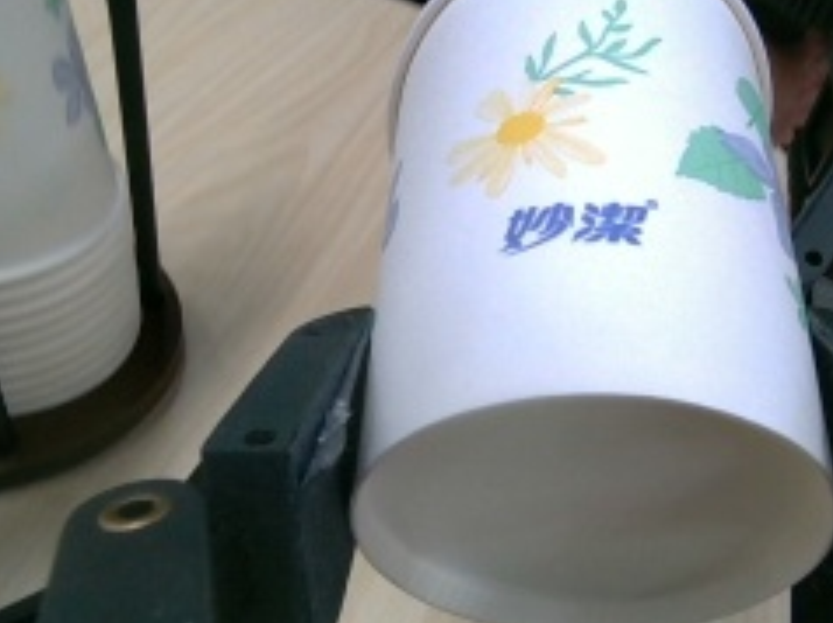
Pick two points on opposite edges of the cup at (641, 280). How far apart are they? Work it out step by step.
True span ≈ 4.7 cm
Opposite edges: (379, 280), (799, 280)
Apparent span = 799 - 379 = 420 px
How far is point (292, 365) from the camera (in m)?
0.08
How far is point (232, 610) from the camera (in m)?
0.07
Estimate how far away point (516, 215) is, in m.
0.08
